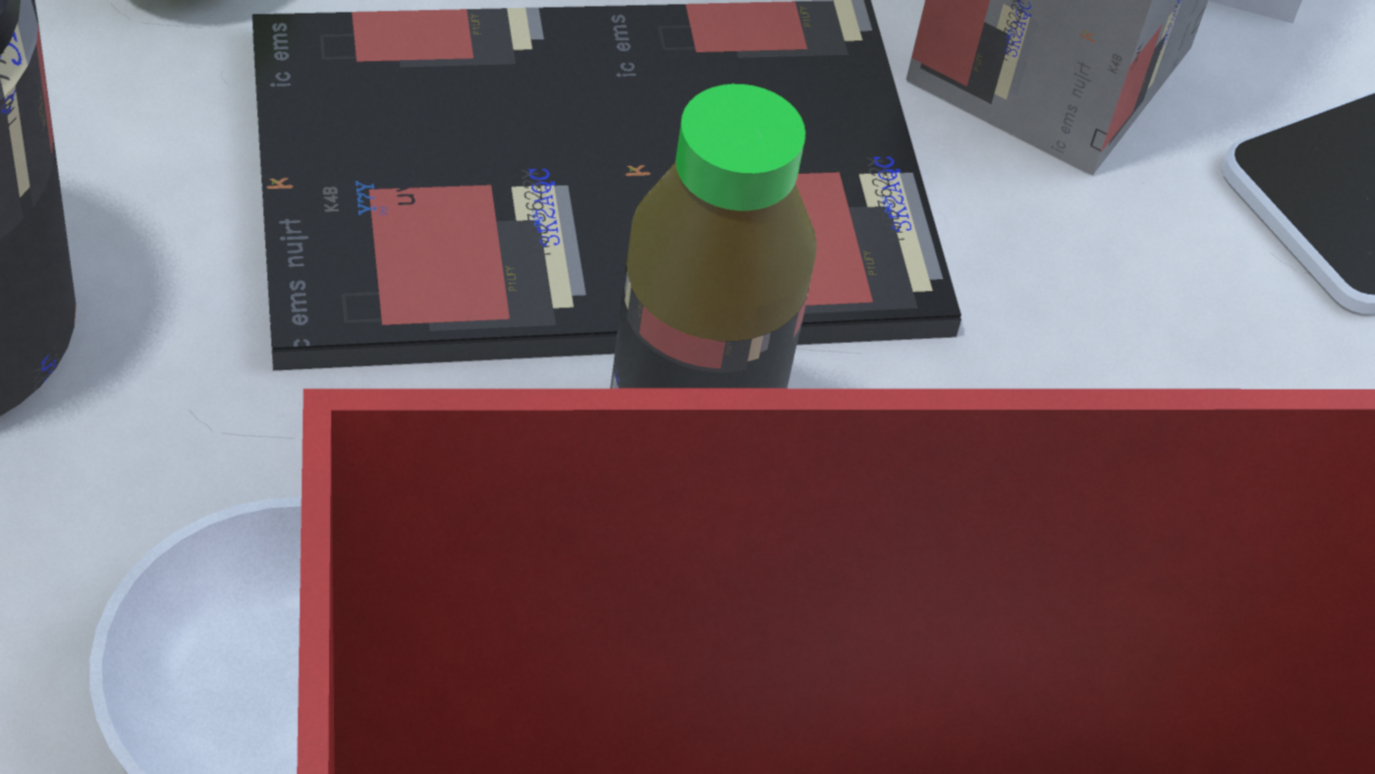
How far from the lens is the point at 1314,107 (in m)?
0.80

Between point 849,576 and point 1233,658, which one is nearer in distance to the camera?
point 849,576

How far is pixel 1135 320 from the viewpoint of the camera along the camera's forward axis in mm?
736

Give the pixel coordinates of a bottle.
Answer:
[720, 252]

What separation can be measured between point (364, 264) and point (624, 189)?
0.273 feet

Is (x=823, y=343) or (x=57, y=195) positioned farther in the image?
(x=823, y=343)

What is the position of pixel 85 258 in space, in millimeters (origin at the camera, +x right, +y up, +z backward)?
(-174, 37, -707)

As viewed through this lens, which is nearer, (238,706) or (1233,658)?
(1233,658)

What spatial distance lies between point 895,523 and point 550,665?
7.6 centimetres

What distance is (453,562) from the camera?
0.44 meters

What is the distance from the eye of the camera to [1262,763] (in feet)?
1.73

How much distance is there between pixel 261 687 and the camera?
619 millimetres

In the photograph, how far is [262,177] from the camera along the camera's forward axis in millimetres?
722

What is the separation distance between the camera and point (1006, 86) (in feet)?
2.52

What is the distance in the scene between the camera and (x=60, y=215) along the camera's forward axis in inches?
25.58

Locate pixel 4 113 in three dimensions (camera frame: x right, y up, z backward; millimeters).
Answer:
(-165, 66, -591)

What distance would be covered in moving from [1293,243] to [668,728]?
344mm

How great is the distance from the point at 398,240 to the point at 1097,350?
20.9 cm
